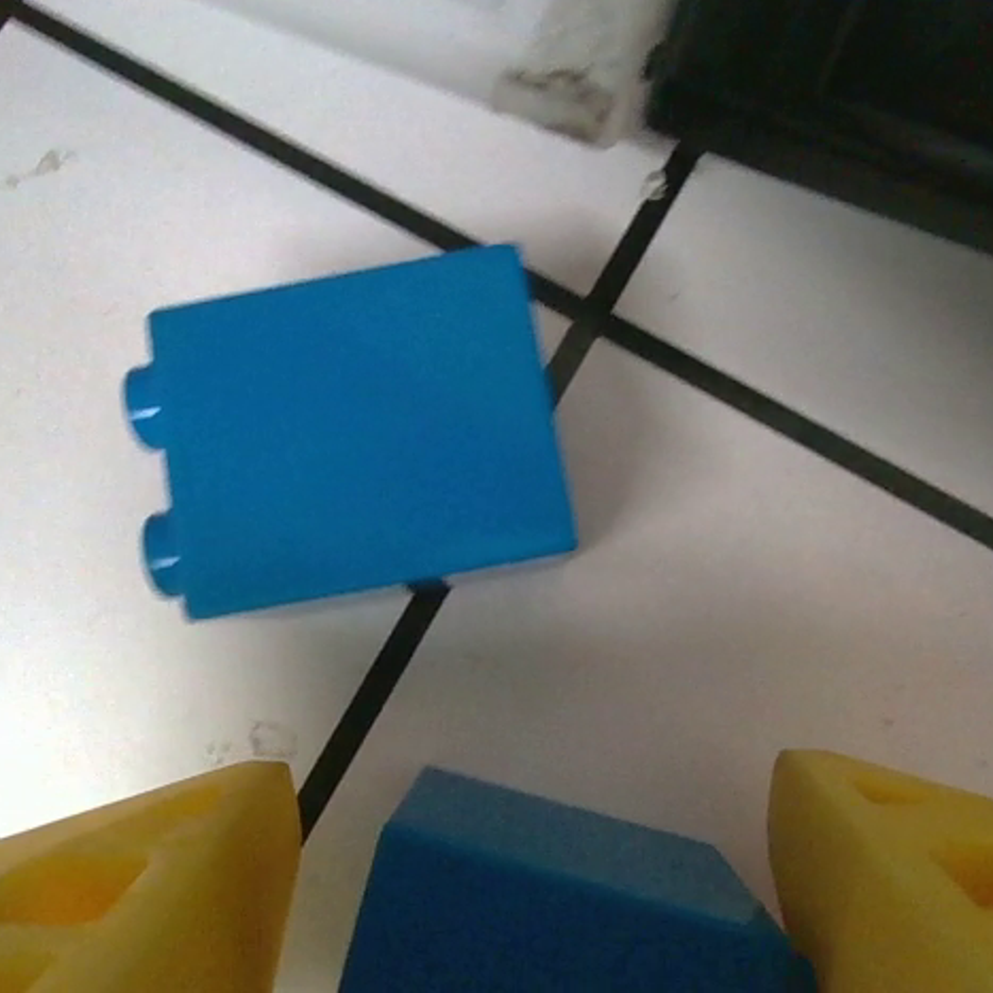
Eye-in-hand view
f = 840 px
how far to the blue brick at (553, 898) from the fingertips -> My estimate: 2.0 cm.
